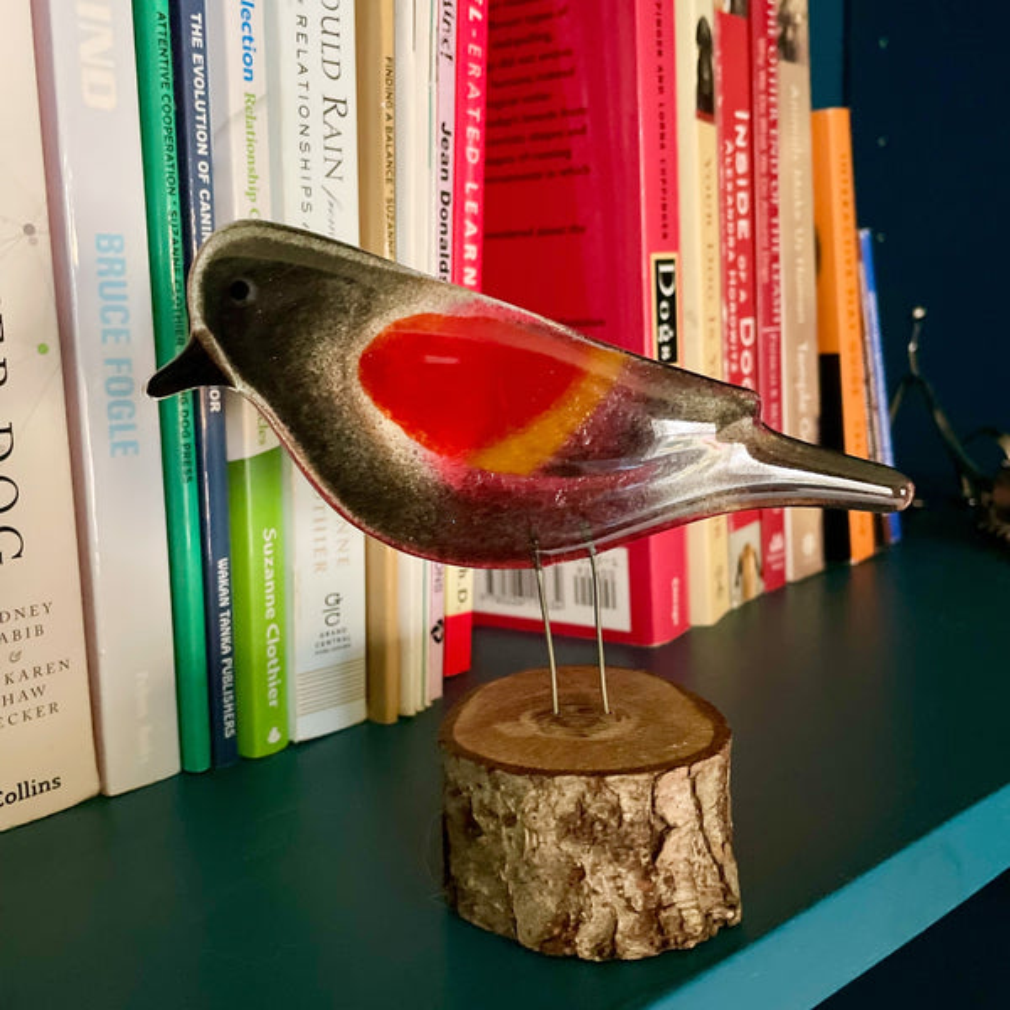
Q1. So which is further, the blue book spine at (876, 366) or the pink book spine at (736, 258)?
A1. The blue book spine.

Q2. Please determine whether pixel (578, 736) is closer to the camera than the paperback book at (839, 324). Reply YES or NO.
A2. YES.

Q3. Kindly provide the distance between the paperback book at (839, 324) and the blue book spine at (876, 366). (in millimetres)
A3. 48 mm.

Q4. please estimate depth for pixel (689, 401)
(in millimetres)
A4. 479 mm.

